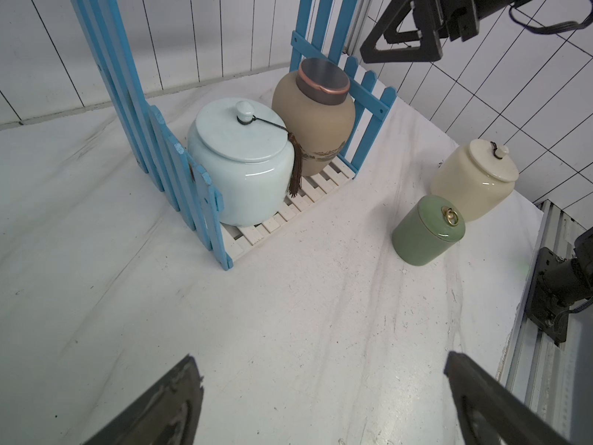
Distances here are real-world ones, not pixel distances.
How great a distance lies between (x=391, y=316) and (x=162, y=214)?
341 mm

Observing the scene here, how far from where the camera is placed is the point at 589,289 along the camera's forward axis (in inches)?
14.22

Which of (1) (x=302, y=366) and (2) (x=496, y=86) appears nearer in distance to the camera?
(1) (x=302, y=366)

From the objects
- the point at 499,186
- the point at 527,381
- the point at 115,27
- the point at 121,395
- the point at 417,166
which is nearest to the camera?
the point at 115,27

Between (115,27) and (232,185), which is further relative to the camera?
(232,185)

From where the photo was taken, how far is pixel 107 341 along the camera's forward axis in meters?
0.27

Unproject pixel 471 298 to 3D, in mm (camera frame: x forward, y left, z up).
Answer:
(389, -292, -118)

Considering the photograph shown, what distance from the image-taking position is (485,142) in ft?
1.41

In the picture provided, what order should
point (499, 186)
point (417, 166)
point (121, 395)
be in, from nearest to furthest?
1. point (121, 395)
2. point (499, 186)
3. point (417, 166)

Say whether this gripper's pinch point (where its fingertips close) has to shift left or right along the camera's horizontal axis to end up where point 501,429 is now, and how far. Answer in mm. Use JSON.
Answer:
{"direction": "right", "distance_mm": 45}

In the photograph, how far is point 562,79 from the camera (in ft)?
1.60

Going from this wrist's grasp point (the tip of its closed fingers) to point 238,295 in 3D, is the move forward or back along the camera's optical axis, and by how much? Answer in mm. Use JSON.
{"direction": "forward", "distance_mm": 221}

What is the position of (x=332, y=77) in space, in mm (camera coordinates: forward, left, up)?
(324, -49, 177)

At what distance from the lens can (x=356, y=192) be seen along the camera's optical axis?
456 millimetres

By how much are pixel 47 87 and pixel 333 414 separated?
547mm

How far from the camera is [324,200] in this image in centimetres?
42.8

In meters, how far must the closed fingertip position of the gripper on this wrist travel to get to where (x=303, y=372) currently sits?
0.22

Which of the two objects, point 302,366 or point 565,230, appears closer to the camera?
point 302,366

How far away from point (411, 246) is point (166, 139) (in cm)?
34.3

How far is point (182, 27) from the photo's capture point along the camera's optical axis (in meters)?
0.46

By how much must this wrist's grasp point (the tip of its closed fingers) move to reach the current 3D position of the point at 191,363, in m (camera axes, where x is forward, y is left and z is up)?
(0.003, 0.048, 0.001)

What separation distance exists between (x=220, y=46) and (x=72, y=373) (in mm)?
545

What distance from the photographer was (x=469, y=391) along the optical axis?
0.07m

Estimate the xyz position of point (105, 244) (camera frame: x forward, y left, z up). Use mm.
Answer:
(315, 222, -25)

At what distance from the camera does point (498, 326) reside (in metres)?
0.37

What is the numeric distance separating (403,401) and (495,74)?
27.35 inches

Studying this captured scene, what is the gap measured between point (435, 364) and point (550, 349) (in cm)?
23.2
